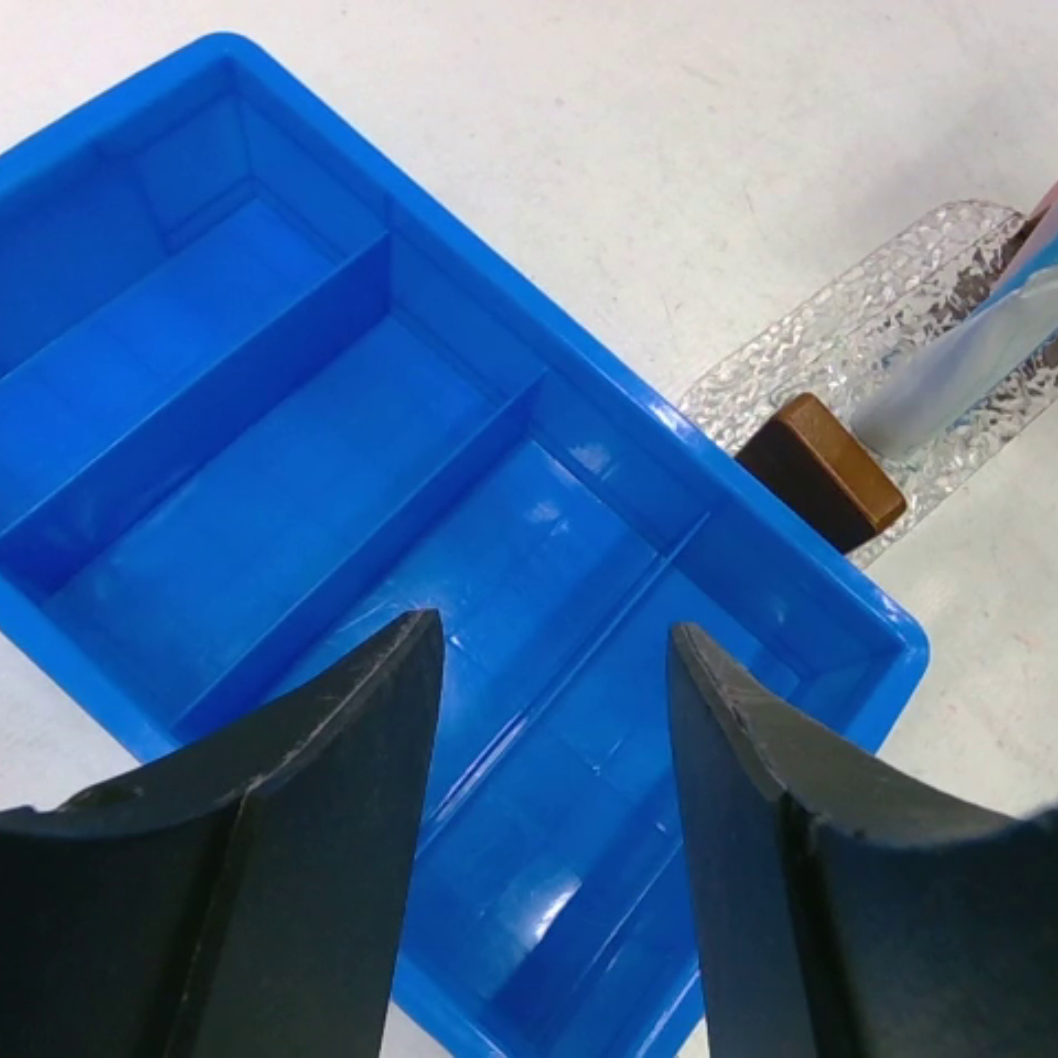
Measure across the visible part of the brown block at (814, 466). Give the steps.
Actual span ~ 5.9 cm
Opposite edges: (768, 419), (880, 532)
Span in the image = sqrt((880 - 768)**2 + (532 - 419)**2) = 159 px
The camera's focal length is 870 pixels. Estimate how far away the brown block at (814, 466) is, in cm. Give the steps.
Depth = focal length * actual span / span in the image = 870 * 5.9 / 159 = 32.3 cm
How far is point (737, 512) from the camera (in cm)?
31.2
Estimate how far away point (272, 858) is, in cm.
7.3
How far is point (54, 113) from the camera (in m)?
0.387
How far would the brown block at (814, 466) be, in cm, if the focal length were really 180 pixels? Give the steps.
Depth = focal length * actual span / span in the image = 180 * 5.9 / 159 = 6.7 cm
